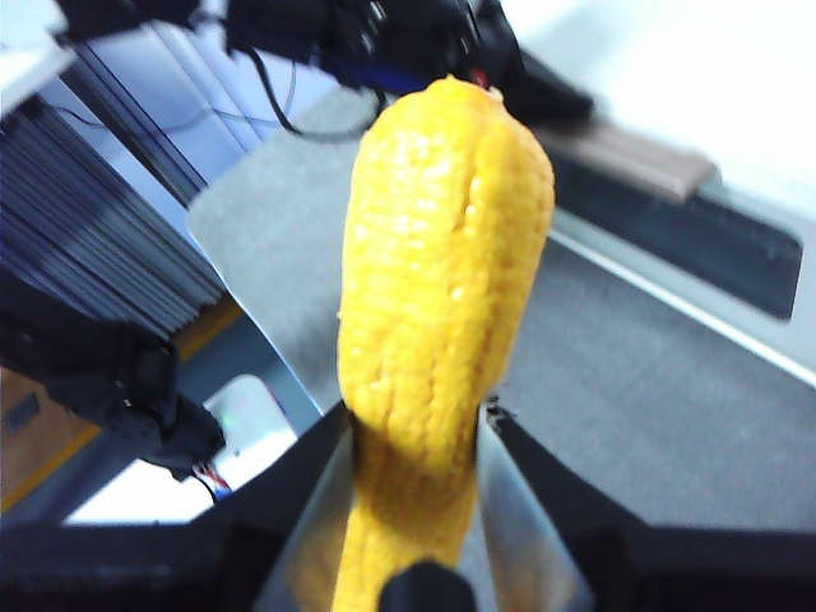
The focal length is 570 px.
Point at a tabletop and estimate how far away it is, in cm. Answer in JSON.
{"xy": [612, 370], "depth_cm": 45.5}
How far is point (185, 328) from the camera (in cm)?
191.8
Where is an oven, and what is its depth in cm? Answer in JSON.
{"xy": [714, 249], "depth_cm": 36.1}
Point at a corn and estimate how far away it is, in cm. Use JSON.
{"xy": [440, 293], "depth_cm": 11.1}
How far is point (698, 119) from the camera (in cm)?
29.7
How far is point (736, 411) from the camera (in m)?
0.406
